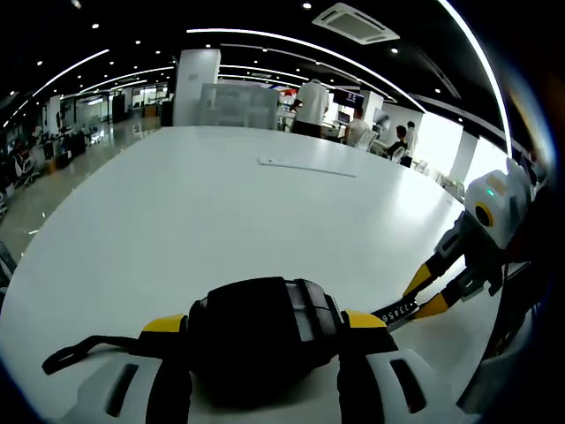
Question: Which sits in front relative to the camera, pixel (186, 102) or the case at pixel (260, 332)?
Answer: The case at pixel (260, 332).

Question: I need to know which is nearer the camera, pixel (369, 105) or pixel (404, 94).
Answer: Pixel (404, 94).

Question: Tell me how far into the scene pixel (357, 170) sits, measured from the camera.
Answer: 527 mm.

